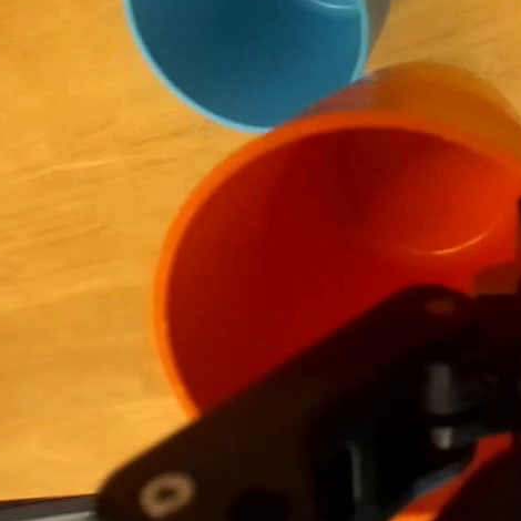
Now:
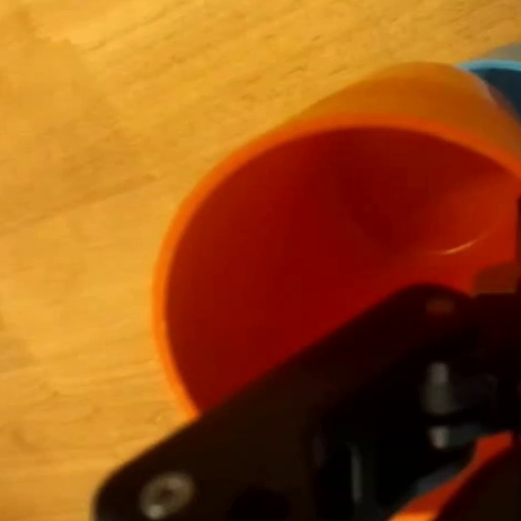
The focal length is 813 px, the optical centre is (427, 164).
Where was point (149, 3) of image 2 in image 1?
out of view
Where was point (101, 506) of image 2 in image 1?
on the gripper
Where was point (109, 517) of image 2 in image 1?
on the gripper
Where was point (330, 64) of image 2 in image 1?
out of view
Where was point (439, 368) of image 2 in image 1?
on the gripper
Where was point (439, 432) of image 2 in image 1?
on the gripper
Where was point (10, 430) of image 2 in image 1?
out of view
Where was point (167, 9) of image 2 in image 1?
out of view
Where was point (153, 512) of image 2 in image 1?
on the gripper
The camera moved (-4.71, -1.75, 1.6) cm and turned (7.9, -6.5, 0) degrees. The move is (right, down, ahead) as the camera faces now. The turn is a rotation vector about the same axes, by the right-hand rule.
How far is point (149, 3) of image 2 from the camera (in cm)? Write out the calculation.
Same point in image 1: out of view, so can't triangulate
Depth by eye ≈ 34.8 cm
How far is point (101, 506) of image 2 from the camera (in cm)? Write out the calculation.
Same point in image 1: it moves with the camera, so can't triangulate
Depth by eye ≈ 8.1 cm
